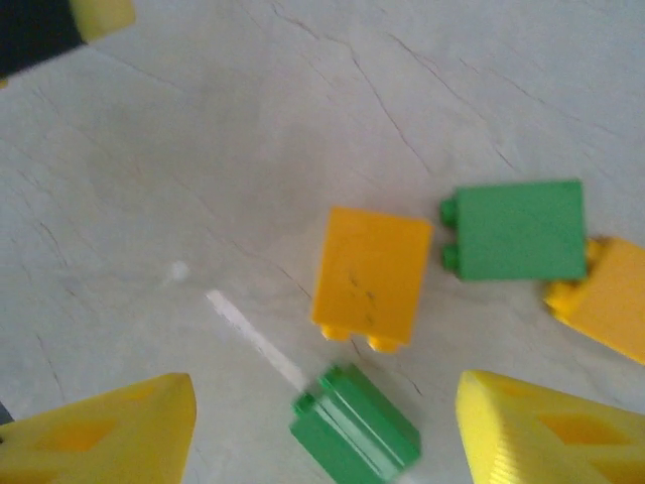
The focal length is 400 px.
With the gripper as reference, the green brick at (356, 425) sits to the right.
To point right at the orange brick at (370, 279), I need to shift 1.4cm to the right and 0.9cm up.
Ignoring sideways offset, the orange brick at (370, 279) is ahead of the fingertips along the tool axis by 3.7cm.
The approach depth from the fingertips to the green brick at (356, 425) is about 3.0cm.
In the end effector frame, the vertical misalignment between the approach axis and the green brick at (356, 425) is 4.8cm down.
